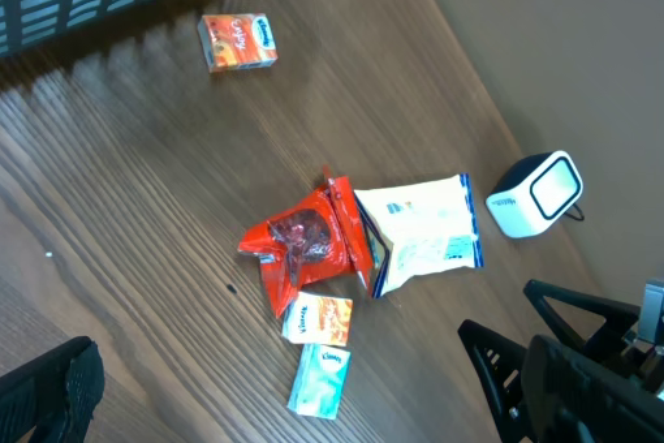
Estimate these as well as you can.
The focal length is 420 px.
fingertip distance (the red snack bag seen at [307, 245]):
0.34 meters
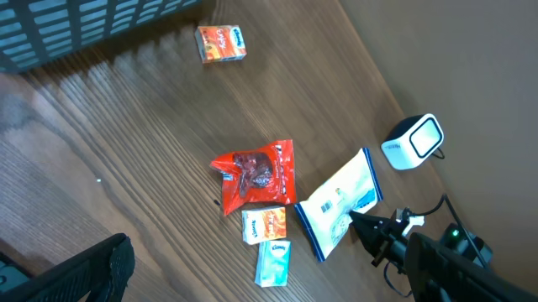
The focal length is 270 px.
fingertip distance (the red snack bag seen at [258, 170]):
0.33 meters
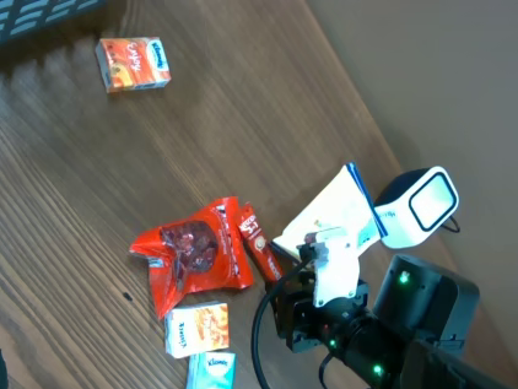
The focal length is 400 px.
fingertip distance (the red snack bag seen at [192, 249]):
0.33 meters
